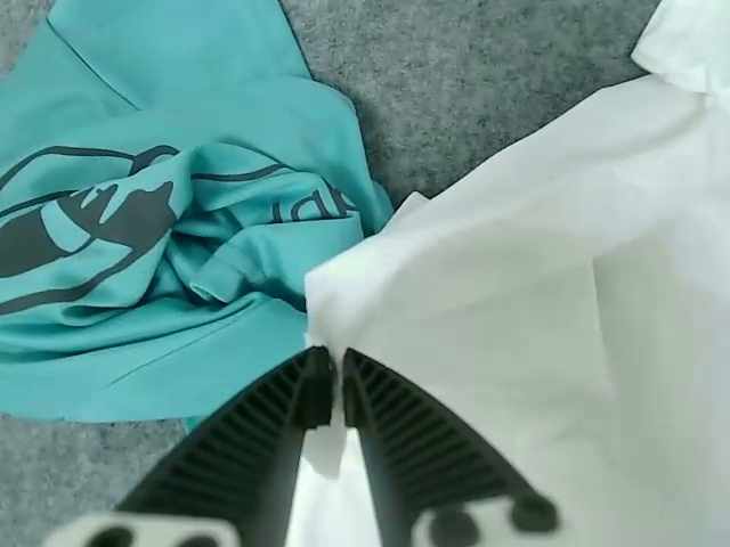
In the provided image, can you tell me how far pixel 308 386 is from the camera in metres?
0.120

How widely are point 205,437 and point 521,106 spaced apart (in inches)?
5.95

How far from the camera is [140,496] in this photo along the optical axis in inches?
3.24

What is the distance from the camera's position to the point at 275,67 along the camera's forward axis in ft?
0.625

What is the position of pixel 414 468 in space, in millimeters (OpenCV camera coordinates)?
(10, 35, 91)

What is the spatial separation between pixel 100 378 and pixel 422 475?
143mm

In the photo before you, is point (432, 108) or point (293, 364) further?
point (432, 108)

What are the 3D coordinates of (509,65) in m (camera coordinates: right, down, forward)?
(0.054, -0.071, 0.183)

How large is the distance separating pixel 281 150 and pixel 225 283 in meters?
0.052

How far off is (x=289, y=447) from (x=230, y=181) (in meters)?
0.111

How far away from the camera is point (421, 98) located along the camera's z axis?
184mm

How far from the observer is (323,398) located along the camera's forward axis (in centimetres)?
12.7

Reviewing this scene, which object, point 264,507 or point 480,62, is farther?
point 480,62

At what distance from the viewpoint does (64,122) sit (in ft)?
0.648

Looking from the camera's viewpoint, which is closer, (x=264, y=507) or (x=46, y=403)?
(x=264, y=507)

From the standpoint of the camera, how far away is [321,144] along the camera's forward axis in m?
0.188

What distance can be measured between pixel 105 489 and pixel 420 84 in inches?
7.73

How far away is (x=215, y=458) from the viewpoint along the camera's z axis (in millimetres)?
93

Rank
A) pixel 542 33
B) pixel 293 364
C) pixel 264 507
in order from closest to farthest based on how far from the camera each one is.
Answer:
pixel 264 507, pixel 293 364, pixel 542 33

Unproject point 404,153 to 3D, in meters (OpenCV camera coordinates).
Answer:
(0.018, -0.042, 0.186)

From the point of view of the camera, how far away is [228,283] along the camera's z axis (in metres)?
0.187

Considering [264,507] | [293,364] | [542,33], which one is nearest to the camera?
[264,507]

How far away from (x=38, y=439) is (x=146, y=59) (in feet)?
0.510
